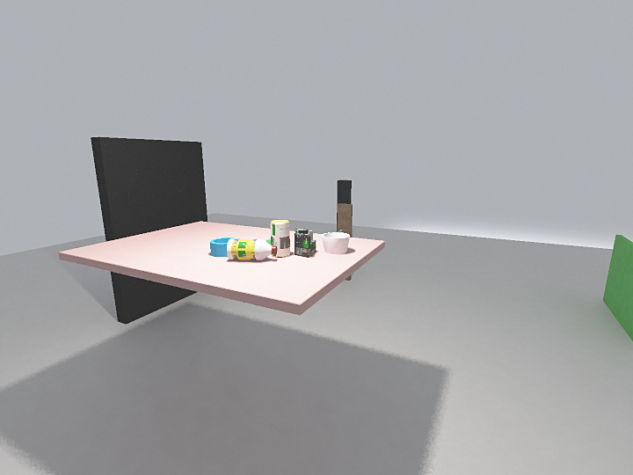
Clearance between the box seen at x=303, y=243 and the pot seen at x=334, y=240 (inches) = 2.5
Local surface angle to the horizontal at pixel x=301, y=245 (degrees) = 90
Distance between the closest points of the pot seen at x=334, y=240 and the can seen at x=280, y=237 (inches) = 4.7
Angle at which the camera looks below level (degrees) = 13
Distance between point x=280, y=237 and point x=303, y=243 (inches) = 3.2
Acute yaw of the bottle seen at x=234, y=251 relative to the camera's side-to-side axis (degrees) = 6
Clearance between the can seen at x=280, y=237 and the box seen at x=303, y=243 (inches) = 0.6
